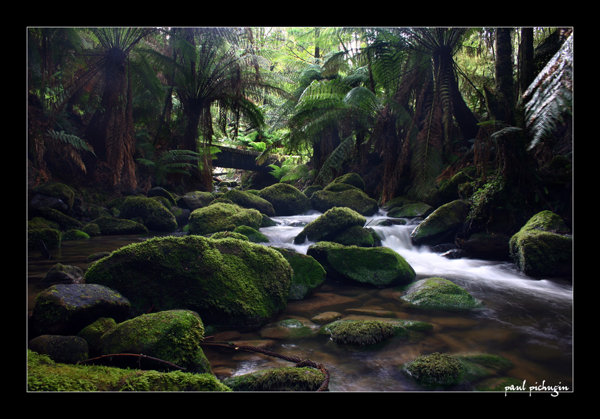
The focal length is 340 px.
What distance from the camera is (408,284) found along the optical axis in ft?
14.1

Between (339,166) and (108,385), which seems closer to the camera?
(108,385)

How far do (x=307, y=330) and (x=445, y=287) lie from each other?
71.4 inches

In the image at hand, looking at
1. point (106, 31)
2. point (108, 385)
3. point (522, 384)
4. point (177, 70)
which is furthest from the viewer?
point (177, 70)

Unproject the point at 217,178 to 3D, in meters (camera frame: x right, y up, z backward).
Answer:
(-4.96, 1.83, -20.53)

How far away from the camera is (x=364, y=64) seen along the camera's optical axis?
10859 mm

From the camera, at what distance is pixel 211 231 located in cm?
662

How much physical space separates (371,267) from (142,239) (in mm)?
4664

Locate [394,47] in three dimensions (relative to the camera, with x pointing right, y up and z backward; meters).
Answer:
(2.42, 4.14, -8.74)

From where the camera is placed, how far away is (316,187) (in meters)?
12.3

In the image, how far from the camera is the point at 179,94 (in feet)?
38.6

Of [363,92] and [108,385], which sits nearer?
[108,385]

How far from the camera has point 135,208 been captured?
8.09 m

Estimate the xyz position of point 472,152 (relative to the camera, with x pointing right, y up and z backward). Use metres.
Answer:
(4.20, 1.38, -8.34)

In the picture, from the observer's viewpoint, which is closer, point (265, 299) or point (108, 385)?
point (108, 385)

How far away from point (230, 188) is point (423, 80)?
1126 cm

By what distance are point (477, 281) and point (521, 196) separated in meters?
2.02

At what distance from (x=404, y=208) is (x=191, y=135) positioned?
7.79 meters

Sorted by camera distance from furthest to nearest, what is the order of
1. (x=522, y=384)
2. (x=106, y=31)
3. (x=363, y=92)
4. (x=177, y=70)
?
(x=177, y=70) → (x=363, y=92) → (x=106, y=31) → (x=522, y=384)

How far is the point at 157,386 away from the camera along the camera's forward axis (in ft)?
5.57

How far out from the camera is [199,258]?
3109 millimetres

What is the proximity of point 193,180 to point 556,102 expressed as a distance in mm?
11779

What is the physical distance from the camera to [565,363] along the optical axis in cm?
240
